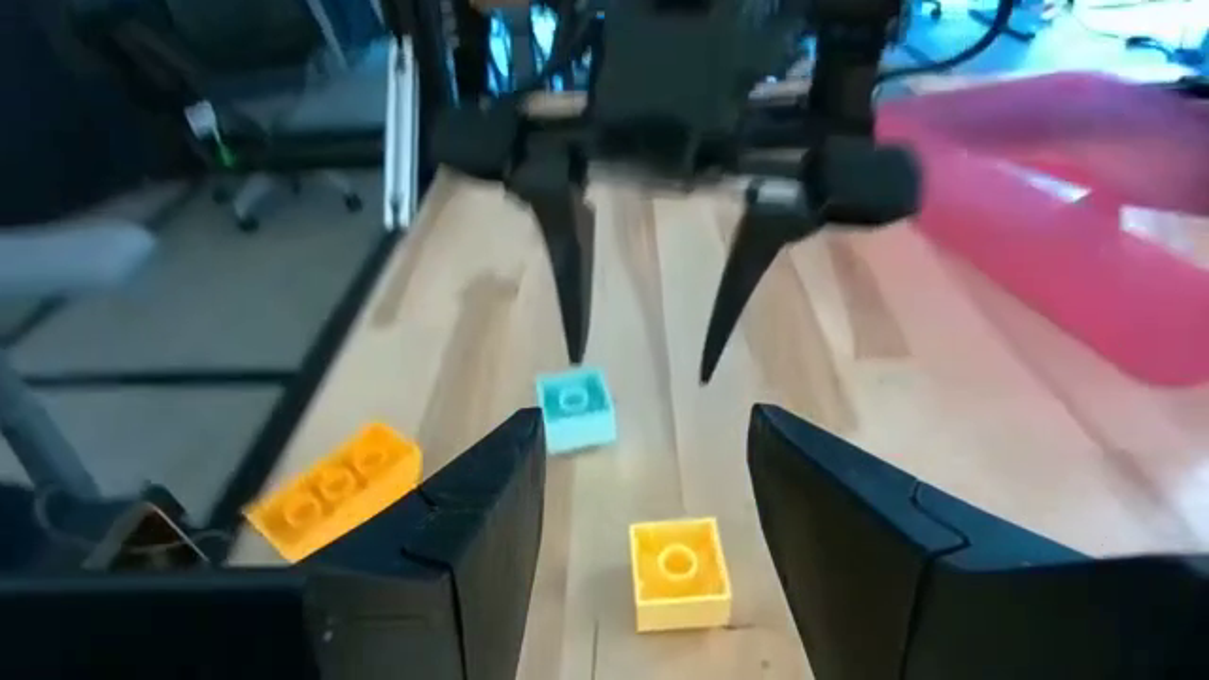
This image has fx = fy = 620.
**Compared to 0.7 in, is the small yellow block wider? Format: JSON**
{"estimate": true}

